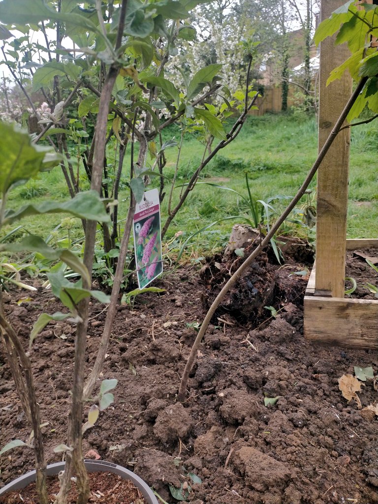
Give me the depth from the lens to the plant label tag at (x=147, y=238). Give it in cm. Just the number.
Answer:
97.0
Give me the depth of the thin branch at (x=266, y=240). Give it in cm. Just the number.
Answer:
76.6
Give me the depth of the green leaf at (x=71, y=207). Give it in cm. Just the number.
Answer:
50.8
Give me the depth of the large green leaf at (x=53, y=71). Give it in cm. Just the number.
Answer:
68.1
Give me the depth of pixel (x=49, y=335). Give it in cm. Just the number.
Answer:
108.8
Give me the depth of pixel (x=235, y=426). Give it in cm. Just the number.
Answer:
84.8
